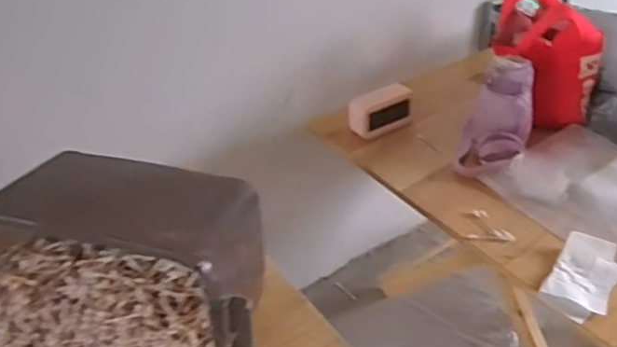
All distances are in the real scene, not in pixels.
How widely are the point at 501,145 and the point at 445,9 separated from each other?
51.0 cm

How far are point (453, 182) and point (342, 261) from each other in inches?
23.99

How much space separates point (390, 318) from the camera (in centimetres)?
160.7

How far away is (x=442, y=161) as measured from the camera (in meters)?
1.260

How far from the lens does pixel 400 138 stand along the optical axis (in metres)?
1.300

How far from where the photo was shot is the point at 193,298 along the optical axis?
83.3cm

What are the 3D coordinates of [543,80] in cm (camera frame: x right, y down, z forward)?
(47.6, -18.8, 125.6)

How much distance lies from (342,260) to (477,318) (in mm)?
377

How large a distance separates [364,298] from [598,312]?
0.815 metres

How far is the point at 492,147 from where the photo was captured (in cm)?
120.2

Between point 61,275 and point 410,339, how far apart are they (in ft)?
3.082

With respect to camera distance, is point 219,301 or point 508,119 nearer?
point 219,301

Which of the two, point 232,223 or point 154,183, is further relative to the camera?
point 154,183

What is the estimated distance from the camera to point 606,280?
965mm

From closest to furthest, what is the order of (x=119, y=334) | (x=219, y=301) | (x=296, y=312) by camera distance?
(x=219, y=301) → (x=119, y=334) → (x=296, y=312)

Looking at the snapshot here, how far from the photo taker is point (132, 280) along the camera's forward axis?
843mm

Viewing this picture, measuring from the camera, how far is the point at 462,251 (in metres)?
1.652

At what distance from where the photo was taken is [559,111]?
4.203 ft

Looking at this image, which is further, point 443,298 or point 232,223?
point 443,298

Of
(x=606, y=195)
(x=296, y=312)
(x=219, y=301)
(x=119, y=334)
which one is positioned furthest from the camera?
(x=606, y=195)

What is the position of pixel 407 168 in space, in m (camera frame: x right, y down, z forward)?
(0.200, -0.012, 1.263)

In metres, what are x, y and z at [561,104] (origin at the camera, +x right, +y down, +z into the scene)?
(0.519, -0.141, 1.274)

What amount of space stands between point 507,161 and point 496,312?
0.516 metres
